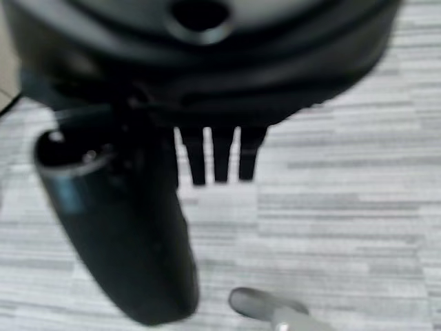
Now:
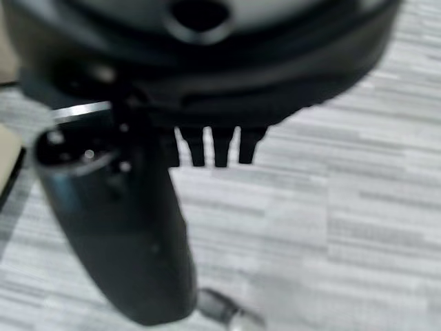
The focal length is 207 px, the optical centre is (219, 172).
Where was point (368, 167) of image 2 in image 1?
[298, 137]
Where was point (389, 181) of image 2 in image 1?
[319, 147]
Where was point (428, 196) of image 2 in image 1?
[361, 153]
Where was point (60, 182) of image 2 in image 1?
on the gripper
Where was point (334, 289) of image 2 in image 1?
[269, 262]
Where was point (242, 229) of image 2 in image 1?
hidden
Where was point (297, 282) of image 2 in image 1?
[234, 261]
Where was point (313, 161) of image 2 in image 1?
hidden
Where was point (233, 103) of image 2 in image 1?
on the gripper
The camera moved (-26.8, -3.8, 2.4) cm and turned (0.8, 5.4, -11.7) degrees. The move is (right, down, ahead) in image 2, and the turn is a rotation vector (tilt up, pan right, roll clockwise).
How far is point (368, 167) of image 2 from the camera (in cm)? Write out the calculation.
In image 1: (298, 137)
Lens distortion: small
Without the rotation = (298, 137) rotated by (-0.8, -5.4, 11.7) degrees = (281, 155)
Disparity in x = 281 - 368 = -87 px
Pixels from centre = 281 - 219 = 62 px
Depth = (focal length × move right - pixels from centre × move ahead) / disparity = (207 × (-26.8) - 62 × 2.4) / (-87) = (-5547.6 - 148.8) / (-87) = -5696.4 / (-87) = 65.5 cm
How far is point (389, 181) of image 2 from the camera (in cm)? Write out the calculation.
In image 1: (319, 147)
Lens distortion: small
Without the rotation = (319, 147) rotated by (-0.8, -5.4, 11.7) degrees = (298, 169)
Disparity in x = 298 - 389 = -91 px
Pixels from centre = 298 - 219 = 79 px
Depth = (focal length × move right - pixels from centre × move ahead) / disparity = (207 × (-26.8) - 79 × 2.4) / (-91) = (-5547.6 - 189.6) / (-91) = -5737.2 / (-91) = 63.0 cm
